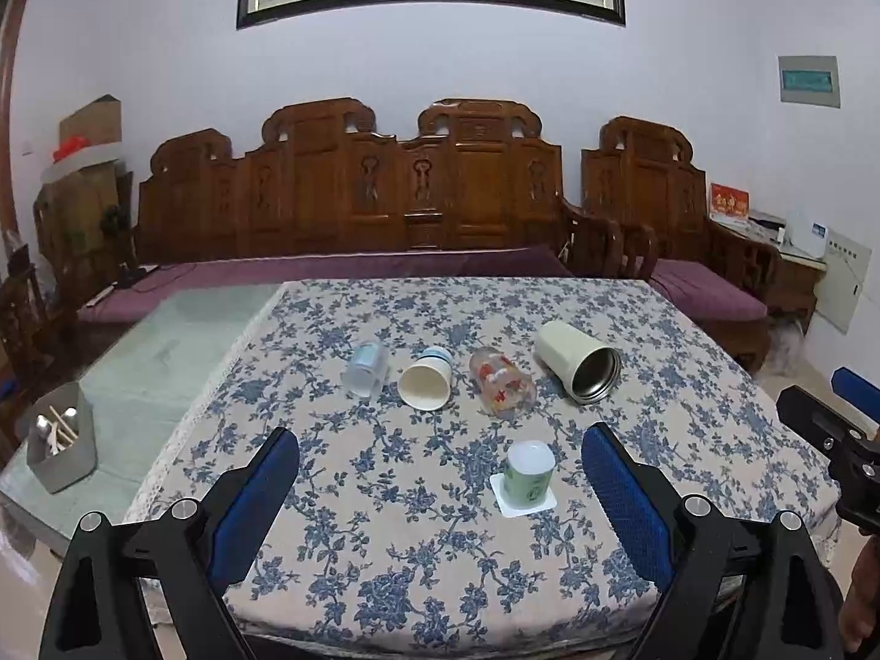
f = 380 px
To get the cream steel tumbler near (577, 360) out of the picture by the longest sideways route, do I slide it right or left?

left

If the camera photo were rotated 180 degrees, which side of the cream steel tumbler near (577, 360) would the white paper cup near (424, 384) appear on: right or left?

right

